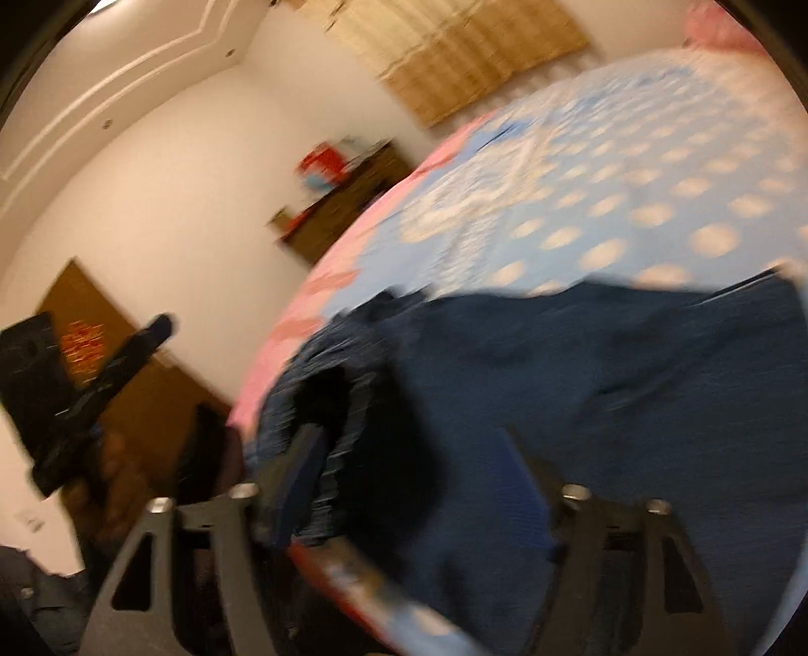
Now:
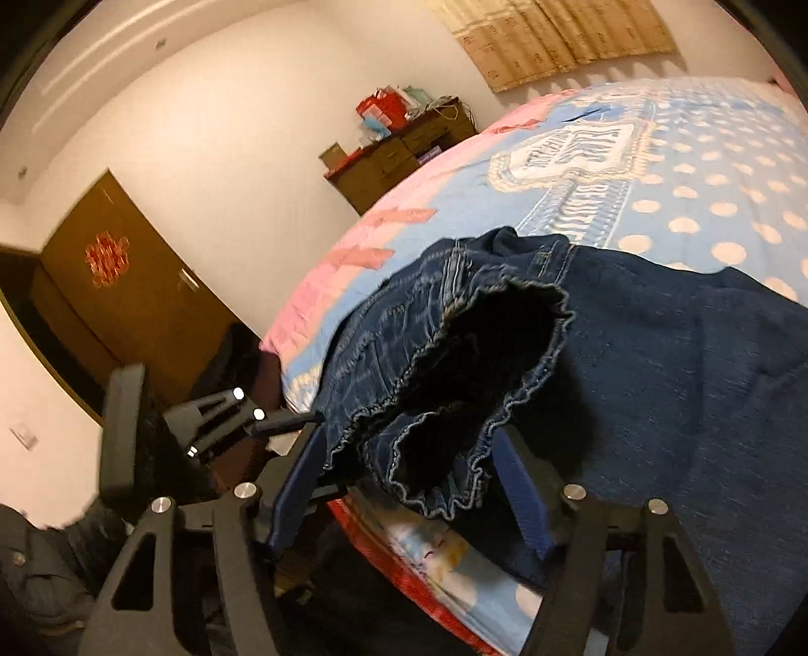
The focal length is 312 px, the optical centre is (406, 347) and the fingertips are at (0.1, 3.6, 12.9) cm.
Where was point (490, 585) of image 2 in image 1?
[403, 608]
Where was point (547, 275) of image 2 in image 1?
[409, 332]
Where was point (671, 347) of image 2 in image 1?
[511, 381]
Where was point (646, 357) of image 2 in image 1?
[491, 398]
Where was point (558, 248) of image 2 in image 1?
[418, 305]
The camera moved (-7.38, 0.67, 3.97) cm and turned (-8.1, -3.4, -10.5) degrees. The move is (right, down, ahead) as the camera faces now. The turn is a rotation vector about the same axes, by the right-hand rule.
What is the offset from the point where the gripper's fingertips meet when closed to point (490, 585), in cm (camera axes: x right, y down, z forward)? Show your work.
Same point in image 1: (403, 608)
Lens distortion: too large to triangulate
Depth by eye ≈ 13.4 cm
Right of the camera ≈ 4.7 cm
Down from the camera ≈ 13.5 cm
From the fingertips = (right, down, depth) - fingertips = (4.7, 13.5, 13.4) - (0.1, 3.6, 12.9) = (4.6, 9.9, 0.5) cm
Would closing now pinch that exact spot? no
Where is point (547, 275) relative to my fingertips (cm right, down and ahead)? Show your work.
Same point in image 1: (409, 332)
Lens distortion: too large to triangulate
Depth by eye ≈ 19.3 cm
Right of the camera ≈ 9.5 cm
Down from the camera ≈ -4.9 cm
From the fingertips = (right, down, depth) - fingertips = (9.5, -4.9, 19.3) - (0.1, 3.6, 12.9) = (9.4, -8.5, 6.4) cm
Would closing now pinch that exact spot? no
